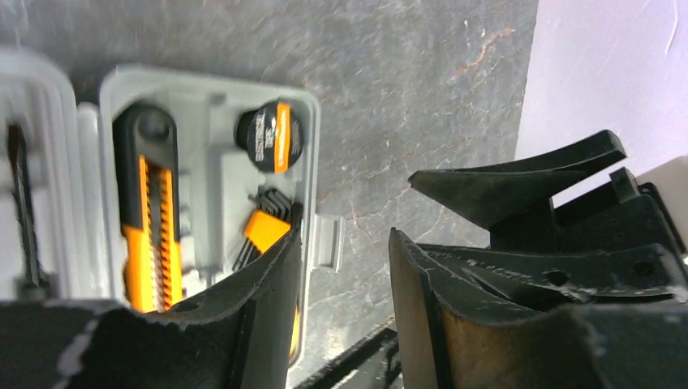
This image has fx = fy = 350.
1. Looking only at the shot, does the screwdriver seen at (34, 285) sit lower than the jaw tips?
Yes
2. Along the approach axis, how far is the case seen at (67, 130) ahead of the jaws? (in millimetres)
26 millimetres
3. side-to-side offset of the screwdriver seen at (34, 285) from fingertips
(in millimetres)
Left 126 millimetres
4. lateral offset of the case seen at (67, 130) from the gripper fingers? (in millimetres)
Left 108 millimetres
